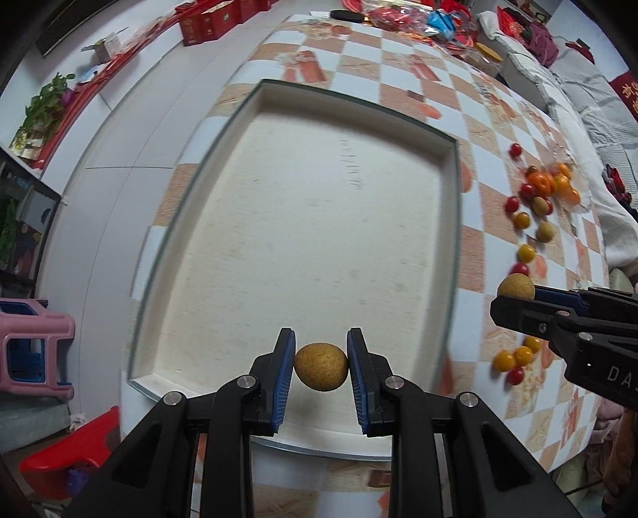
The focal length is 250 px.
1. Q: distance between the surface at column 414, row 93 and the surface at column 397, row 199? Roughly is fine.
20cm
2. The surface at column 397, row 199 is how far from the camera? Roughly is fine.
20cm
3. What is the Euclidean distance between the surface at column 151, row 190 and the surface at column 323, row 430? Roughly is fine.
100cm
4. What's the length of the vector from the surface at column 437, row 367 to the surface at column 286, row 108? Roughly is fine.
27cm
5. which is deeper the surface at column 323, row 430 or the surface at column 286, row 108
the surface at column 286, row 108
6. Can you tell how much farther the camera is from the surface at column 162, row 189 than from the surface at column 414, row 93? Roughly is fine.
51cm
7. The surface at column 437, row 367 — depth? Roughly is fine.
15cm
